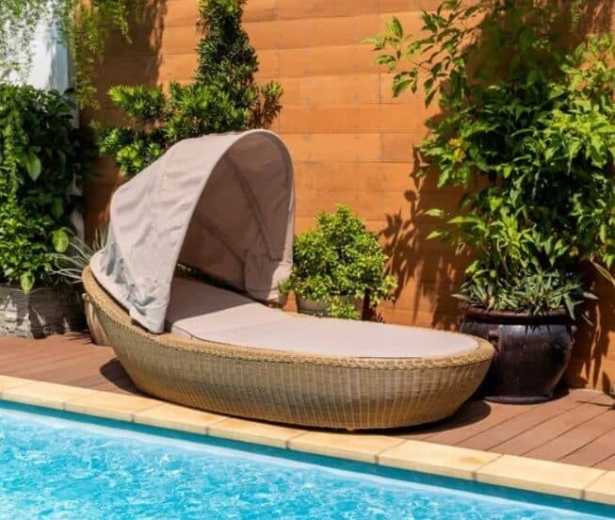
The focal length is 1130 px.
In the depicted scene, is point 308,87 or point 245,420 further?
point 308,87

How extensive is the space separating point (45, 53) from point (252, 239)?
2831 mm

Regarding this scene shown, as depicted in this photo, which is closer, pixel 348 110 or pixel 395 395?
pixel 395 395

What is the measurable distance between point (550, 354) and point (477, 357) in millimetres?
777

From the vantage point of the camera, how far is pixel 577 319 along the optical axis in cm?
660

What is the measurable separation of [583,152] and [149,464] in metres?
2.84

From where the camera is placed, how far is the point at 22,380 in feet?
23.0

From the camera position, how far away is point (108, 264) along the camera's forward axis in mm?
6730

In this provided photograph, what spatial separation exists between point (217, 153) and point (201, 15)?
7.24 feet

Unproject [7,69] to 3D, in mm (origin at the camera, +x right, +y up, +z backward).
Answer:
(-2186, 1388, -8219)

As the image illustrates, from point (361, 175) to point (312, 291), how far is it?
0.90m

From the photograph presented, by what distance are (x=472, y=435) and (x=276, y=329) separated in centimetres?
126

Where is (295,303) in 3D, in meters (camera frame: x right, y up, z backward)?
(-0.08, -0.30, -7.83)

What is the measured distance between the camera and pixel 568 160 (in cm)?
614

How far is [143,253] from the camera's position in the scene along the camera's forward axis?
6297mm

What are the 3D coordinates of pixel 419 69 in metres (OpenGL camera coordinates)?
(0.70, 1.19, -7.05)

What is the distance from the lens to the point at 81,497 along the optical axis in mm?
5355

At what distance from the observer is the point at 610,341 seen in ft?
21.6

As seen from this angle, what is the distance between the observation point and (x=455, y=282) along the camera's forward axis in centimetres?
711

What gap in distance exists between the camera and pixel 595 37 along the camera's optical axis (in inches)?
249

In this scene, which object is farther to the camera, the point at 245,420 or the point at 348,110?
the point at 348,110
